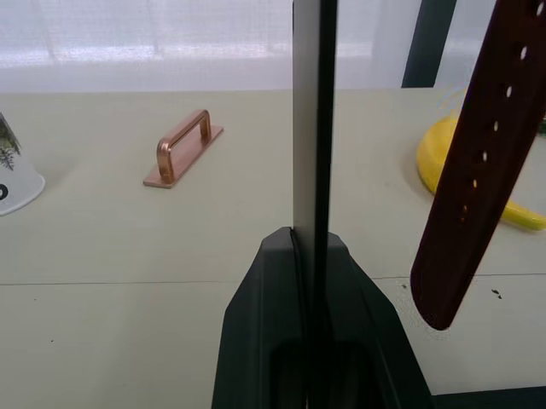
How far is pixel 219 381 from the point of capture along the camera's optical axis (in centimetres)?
5.5

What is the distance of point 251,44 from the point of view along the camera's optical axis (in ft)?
1.908

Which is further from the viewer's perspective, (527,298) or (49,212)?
(49,212)

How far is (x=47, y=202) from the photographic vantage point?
0.267 metres

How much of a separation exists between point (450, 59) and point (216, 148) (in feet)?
1.672

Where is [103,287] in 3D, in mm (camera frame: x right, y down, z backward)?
(-98, 48, -192)

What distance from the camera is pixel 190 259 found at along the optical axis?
210 mm

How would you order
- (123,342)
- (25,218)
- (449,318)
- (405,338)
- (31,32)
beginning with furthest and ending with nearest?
(31,32)
(25,218)
(123,342)
(449,318)
(405,338)

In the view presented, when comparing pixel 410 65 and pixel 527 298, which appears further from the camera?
pixel 410 65

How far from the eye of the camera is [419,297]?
98 millimetres

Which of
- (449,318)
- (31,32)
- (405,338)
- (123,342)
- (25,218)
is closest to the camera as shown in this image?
(405,338)

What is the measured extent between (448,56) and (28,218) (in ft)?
2.218

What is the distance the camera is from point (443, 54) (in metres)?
0.604

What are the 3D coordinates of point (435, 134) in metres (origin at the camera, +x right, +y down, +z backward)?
(0.145, -0.063, -0.300)

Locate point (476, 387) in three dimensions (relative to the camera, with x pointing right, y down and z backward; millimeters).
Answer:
(86, 78, -142)

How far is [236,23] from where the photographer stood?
56.2cm

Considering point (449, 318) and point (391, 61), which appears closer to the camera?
point (449, 318)

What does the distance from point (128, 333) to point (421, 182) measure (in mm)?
241

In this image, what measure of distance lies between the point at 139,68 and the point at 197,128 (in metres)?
0.302

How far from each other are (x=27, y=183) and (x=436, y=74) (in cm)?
65.2

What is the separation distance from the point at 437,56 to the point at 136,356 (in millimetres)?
668

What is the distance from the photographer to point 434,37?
58.7 centimetres

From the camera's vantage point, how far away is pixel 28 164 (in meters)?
0.276
